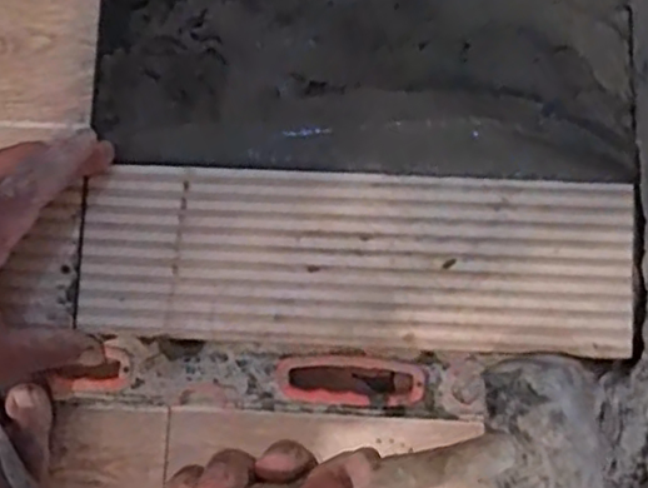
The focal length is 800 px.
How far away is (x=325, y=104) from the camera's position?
0.484m

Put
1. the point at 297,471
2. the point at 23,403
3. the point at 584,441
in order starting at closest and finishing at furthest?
the point at 297,471, the point at 584,441, the point at 23,403

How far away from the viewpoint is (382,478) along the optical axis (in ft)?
1.227

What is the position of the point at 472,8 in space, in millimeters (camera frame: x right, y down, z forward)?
(91, -144, 488)

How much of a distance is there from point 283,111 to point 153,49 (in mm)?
94

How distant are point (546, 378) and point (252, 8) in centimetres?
28.3

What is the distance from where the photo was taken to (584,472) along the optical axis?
0.411 metres

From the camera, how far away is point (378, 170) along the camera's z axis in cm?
46.8

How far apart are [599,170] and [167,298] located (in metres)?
0.264

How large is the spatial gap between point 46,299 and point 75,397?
0.240 meters

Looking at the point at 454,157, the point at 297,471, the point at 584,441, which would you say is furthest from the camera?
the point at 454,157

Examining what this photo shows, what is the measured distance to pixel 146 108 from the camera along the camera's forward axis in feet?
1.617

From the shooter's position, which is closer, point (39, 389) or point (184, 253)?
point (184, 253)

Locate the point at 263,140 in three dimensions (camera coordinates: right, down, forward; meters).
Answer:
(-0.036, -0.061, 0.475)

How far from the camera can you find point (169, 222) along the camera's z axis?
472mm

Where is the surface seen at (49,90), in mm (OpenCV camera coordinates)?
(-165, -92, 487)

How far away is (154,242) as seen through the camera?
1.547 ft

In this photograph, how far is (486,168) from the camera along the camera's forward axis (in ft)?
1.512

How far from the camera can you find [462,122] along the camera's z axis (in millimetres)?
472

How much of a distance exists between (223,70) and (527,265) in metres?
0.219

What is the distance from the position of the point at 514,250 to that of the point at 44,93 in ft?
0.969

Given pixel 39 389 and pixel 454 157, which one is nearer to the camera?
pixel 454 157
